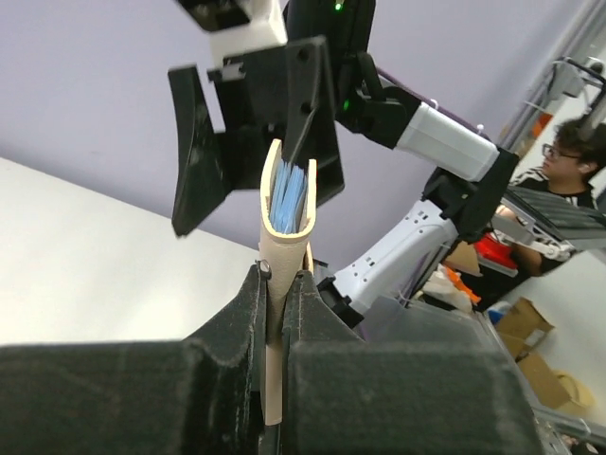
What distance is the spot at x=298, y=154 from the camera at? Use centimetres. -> 22.9 cm
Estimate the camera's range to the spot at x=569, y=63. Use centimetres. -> 64.0 cm
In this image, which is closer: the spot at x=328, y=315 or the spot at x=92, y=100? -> the spot at x=328, y=315
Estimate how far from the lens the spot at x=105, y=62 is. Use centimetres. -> 69.7 cm
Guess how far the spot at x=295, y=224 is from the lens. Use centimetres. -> 12.6 cm
